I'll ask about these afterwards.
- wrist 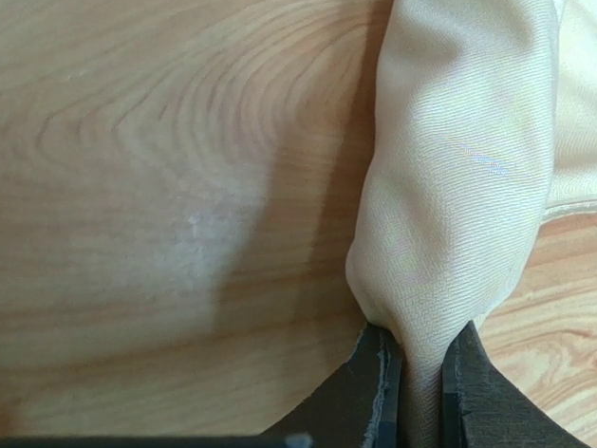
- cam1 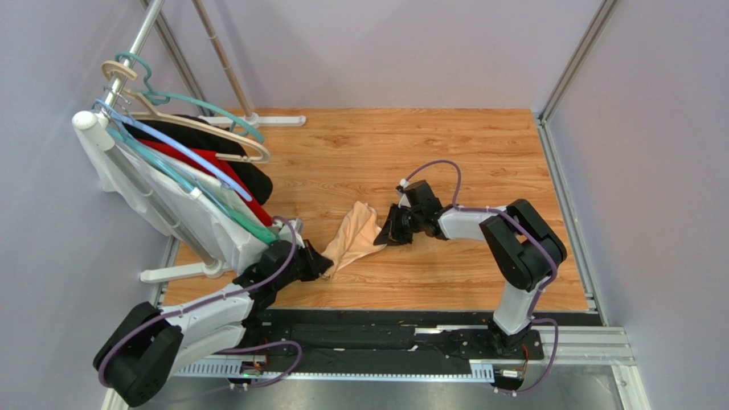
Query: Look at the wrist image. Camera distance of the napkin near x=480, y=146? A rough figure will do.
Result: I'd estimate 5 in.
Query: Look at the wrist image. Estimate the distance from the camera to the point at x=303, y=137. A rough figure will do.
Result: Around 6 in.
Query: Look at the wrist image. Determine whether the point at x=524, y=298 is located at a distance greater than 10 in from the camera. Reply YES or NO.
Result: NO.
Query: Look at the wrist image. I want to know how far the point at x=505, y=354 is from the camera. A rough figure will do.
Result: 7 in from the camera.
